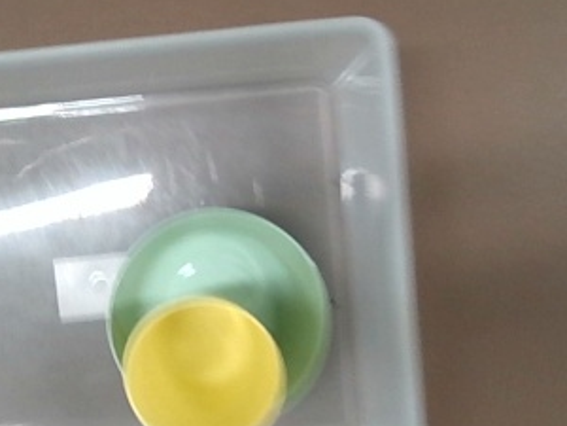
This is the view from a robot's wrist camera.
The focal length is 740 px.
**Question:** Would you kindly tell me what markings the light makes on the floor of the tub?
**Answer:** There are bright white streaks of glare on it.

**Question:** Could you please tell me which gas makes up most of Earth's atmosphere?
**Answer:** Nitrogen

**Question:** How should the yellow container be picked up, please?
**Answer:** Gently, by its rim

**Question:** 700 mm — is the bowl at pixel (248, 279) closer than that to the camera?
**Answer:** yep

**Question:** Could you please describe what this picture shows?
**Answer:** A yellow cup-like container overlaps a light green bowl inside a pale plastic tub, which rests on a plain brown surface.

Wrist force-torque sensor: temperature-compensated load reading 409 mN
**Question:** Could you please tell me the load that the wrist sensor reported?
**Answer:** 409 mN

